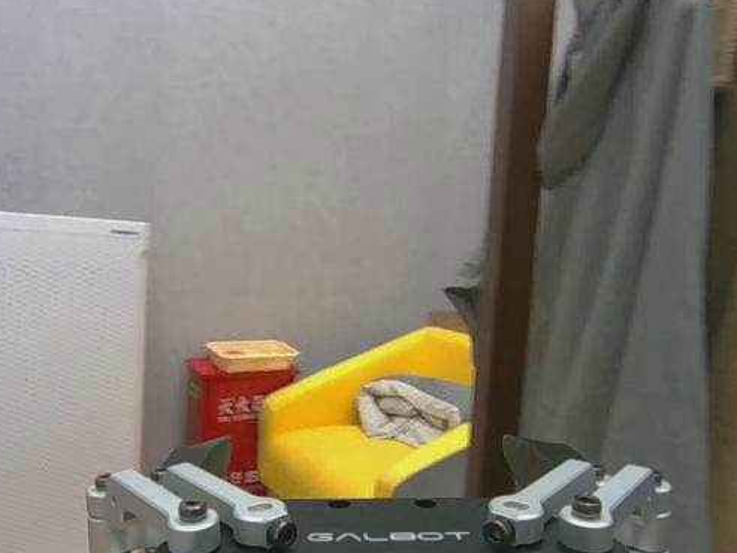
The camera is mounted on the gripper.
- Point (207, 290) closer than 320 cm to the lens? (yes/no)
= yes
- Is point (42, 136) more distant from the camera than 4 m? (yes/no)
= no
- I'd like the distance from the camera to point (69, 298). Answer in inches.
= 55.7
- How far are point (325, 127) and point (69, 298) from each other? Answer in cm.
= 105.3
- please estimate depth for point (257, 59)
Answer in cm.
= 193.2
